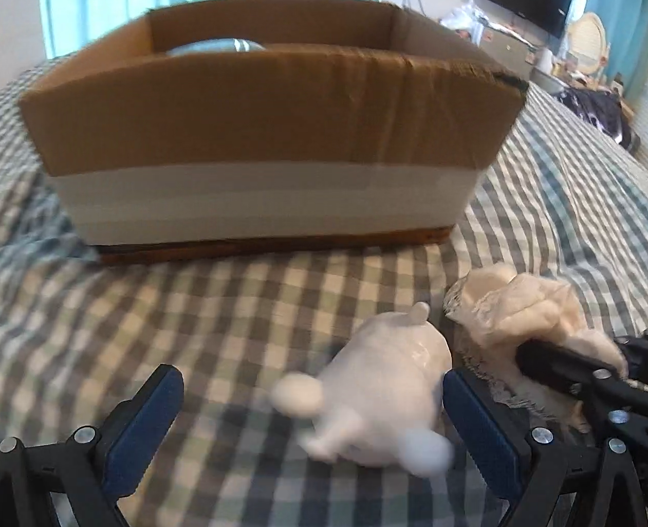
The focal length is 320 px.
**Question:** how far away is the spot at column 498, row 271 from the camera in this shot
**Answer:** Somewhere near 5.4 in.

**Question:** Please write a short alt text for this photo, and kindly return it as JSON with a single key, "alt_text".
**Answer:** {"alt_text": "Black robotic grippers near a white plush toy and a cream lacy fabric item on a checkered bedspread, with an open cardboard box behind them."}

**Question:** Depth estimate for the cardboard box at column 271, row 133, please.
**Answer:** Maybe 4.1 in.

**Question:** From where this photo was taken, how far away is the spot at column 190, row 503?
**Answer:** That's 3.1 in.

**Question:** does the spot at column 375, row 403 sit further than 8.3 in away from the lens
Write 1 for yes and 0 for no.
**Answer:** 0

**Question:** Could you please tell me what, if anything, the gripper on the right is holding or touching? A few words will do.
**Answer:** A cream, lace-trimmed fabric item

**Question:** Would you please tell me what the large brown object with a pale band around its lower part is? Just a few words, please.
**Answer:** An open cardboard box

